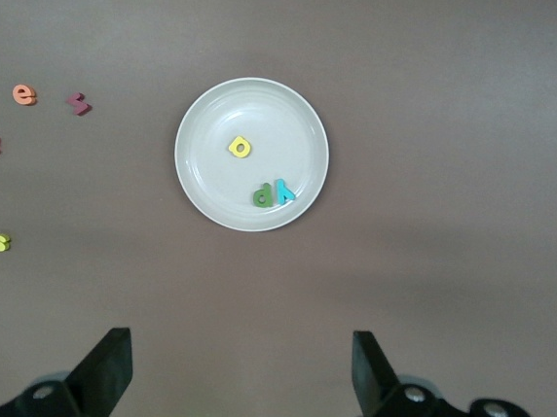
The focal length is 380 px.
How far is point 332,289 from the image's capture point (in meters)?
0.549

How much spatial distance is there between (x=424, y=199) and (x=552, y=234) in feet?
0.611

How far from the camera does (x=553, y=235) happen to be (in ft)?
1.721

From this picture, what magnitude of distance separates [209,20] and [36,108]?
26.4 cm

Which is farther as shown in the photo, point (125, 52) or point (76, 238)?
point (76, 238)

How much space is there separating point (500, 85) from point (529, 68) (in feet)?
0.129

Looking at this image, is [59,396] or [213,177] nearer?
[59,396]

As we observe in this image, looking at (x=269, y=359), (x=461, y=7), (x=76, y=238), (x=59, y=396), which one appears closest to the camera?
(x=59, y=396)

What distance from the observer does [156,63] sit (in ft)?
1.586

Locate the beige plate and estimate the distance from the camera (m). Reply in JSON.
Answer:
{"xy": [219, 181], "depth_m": 0.511}

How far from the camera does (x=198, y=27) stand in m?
0.472

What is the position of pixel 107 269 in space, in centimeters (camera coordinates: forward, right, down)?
(55.2, -25.3, 9.1)

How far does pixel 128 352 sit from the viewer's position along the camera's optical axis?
14.8 centimetres

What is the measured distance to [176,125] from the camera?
501mm

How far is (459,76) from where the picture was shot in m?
0.480

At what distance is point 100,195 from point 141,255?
0.102 m

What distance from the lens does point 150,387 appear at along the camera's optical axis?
0.595 metres

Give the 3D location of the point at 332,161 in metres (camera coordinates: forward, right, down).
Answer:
(0.508, 0.072, -0.063)
